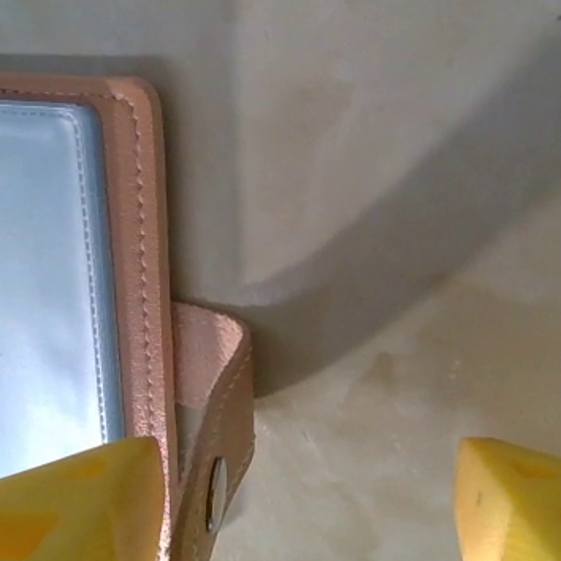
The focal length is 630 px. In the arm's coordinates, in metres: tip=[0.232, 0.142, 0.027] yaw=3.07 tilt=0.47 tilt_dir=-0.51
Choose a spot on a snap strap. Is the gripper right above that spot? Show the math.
Snap strap: pixel (208, 457)
Spot straight below the gripper: (355, 408)
Error right in the image ~ -0.014 m
Error up in the image ~ 0.001 m
Image right, in the arm's axes = (cos(yaw), sin(yaw)) = (cos(3.07), sin(3.07)) = (-0.997, 0.072)
Image up, in the arm's axes = (-sin(yaw), cos(yaw)) = (-0.072, -0.997)
Move = error right * image right + error up * image up = -0.014 * (-0.997, 0.072) + 0.001 * (-0.072, -0.997) = (0.014, -0.002) m
New position = tip + move = (0.232, 0.142) + (0.014, -0.002) = (0.246, 0.140) m
Length of the move = sqrt(0.014**2 + (-0.002)**2) = 0.014 m
Lined up (within 0.02 m)? 0.014 < 0.02, so yes
